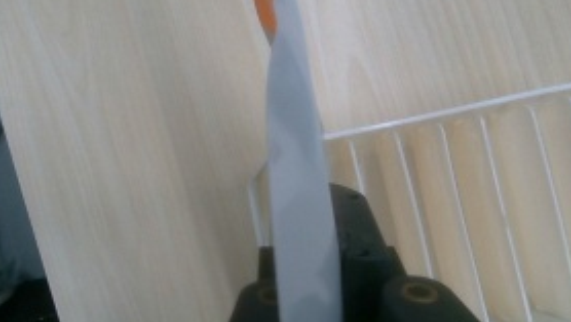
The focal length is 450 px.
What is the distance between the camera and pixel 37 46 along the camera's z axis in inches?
12.83

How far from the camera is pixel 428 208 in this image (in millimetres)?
289

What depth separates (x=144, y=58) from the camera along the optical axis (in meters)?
0.326

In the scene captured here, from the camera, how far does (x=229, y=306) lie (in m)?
0.306

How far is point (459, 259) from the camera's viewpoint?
27.5cm

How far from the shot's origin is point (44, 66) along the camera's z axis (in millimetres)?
324

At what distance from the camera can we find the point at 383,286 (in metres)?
0.076

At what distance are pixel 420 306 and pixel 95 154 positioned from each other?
294mm

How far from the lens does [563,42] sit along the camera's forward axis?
1.088 ft

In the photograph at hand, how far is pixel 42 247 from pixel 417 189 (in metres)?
0.262

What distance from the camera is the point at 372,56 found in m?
0.329

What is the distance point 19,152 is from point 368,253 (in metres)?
0.312

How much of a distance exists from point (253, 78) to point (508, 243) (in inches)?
7.81

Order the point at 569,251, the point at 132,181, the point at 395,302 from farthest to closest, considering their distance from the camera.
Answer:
the point at 132,181
the point at 569,251
the point at 395,302

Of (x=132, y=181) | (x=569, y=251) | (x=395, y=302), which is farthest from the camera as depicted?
(x=132, y=181)

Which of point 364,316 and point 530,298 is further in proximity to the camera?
point 530,298

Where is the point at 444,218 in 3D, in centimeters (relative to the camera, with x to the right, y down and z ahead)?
(9.9, 3.6, 27.8)

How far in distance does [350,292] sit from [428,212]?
0.228m

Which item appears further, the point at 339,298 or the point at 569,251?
the point at 569,251

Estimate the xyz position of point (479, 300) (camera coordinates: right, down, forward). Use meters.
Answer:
(0.120, 0.087, 0.272)

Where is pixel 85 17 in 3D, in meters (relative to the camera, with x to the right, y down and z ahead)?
(-0.145, -0.104, 0.329)

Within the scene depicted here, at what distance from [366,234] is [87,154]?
0.277 metres

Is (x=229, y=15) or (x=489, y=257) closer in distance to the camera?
(x=489, y=257)
